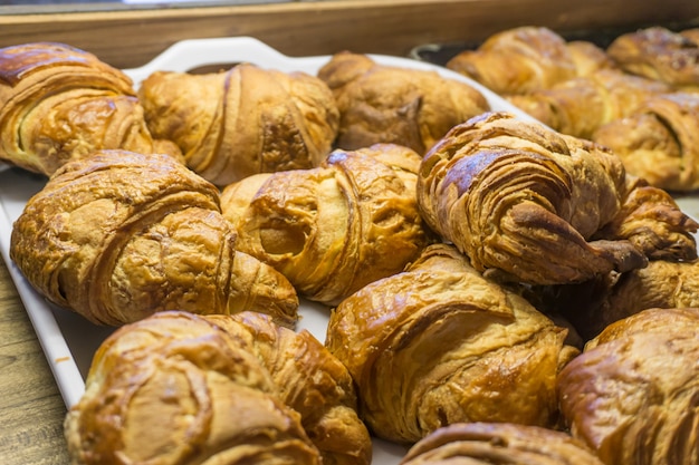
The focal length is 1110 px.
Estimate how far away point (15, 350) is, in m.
0.539
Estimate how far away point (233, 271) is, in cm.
52.4
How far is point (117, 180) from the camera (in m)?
0.516
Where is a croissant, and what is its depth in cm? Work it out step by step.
Pixel: (140, 243)
Endpoints: (21, 214), (294, 290)
Span in the image = sqrt((294 - 21)**2 + (290 - 214)**2) = 283 px
Real span ~ 13.0 cm
Depth = focal length * real span / span in the image = 1110 * 13.0 / 283 = 51.0 cm
